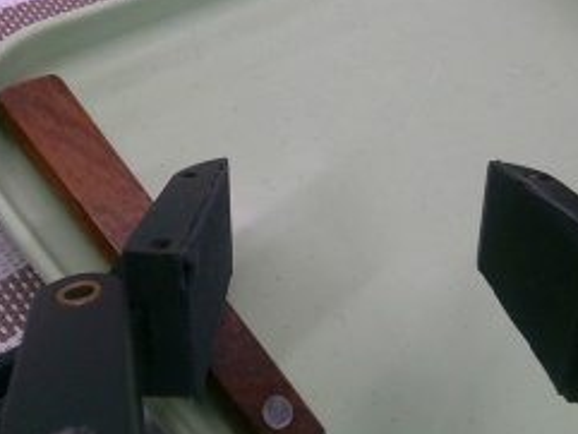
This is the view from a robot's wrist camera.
Estimate depth: the point at (466, 149). Answer in centimeters.
16.8
Is the green tray located at (420, 51) nearer the camera than the wood-handled knife located at (94, 178), or is it the reverse?
wood-handled knife
What's the range from the camera to the point at (56, 276) (centimeters)?
9.9
What distance separates the point at (17, 130) from the camera (centimeters)?
11.2
Distance of the point at (257, 228) from camera < 30 centimeters?
yes
Is the point at (334, 284) or is the point at (531, 63) the farther one from the camera?
point at (531, 63)
Need depth of the point at (389, 250) from the camera. Answer in centimeters.
14.0
The wood-handled knife located at (94, 178) to the green tray located at (420, 51), how far (centimeters)?
12.6
